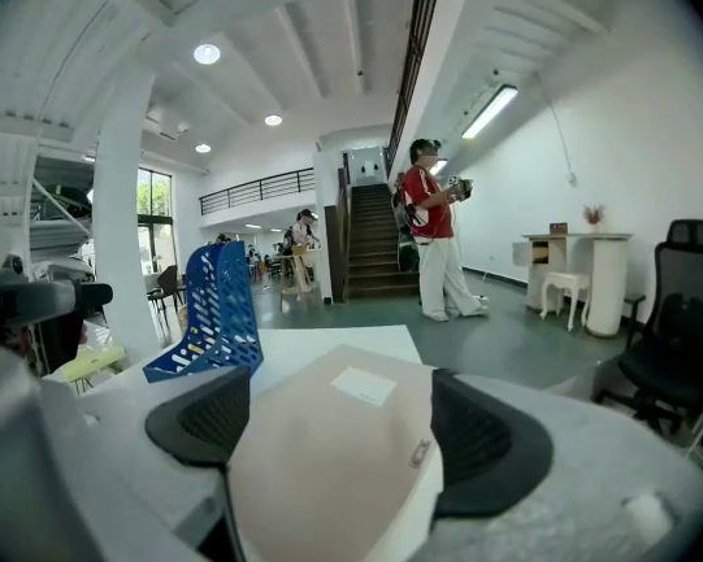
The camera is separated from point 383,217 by 14.4 ft.
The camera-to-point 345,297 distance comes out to 8.9 ft.
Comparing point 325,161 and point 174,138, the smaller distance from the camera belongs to point 325,161.
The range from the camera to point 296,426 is 0.7 ft.
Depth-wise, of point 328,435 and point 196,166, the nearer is point 328,435.
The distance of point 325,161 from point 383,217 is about 6.5 ft.
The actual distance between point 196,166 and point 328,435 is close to 32.4 ft.
